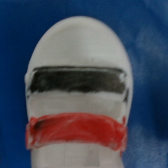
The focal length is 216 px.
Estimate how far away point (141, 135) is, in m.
0.133
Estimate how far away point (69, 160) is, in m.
0.104
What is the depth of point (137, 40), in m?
0.122
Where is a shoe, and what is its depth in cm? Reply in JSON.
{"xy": [78, 106], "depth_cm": 10.5}
